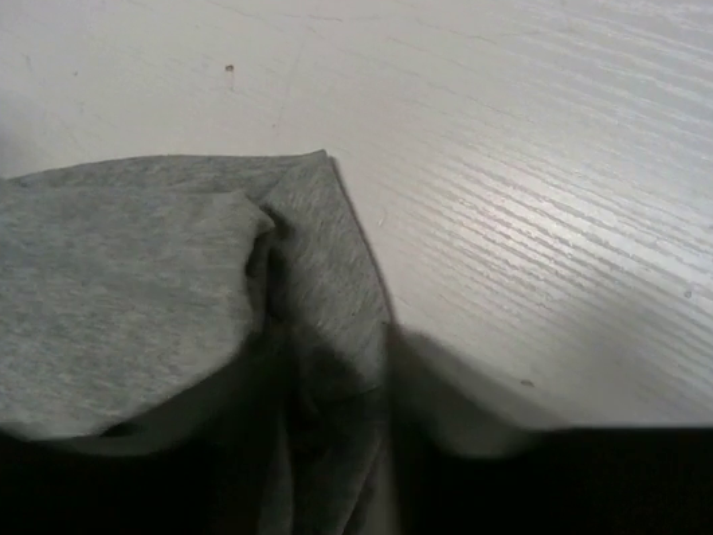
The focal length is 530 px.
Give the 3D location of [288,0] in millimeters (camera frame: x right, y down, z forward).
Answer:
(-25, -96, 191)

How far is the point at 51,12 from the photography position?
0.248 meters

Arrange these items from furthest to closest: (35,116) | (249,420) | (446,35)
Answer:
(35,116), (446,35), (249,420)

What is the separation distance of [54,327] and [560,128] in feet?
0.554

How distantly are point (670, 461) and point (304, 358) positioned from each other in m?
0.132

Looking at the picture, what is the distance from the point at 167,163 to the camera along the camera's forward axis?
0.199m

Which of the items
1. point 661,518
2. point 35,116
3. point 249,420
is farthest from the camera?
point 35,116

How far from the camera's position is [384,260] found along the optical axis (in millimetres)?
166

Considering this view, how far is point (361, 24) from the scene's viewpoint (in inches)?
6.98

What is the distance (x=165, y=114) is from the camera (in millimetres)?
211

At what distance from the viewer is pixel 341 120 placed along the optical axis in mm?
177

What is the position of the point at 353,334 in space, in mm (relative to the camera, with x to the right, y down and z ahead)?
(-1, 20, 157)

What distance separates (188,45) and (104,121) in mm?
52

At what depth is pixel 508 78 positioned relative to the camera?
6.10 inches

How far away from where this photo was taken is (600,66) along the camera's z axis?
0.145 metres

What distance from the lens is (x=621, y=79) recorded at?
0.142 metres

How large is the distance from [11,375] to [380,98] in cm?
15.2

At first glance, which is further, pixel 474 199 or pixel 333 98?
pixel 333 98

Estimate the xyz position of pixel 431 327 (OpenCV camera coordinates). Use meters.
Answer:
(0.023, 0.018, 0.158)

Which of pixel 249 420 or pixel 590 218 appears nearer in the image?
pixel 249 420

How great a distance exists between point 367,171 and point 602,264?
0.076 meters

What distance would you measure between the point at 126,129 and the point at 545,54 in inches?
6.50
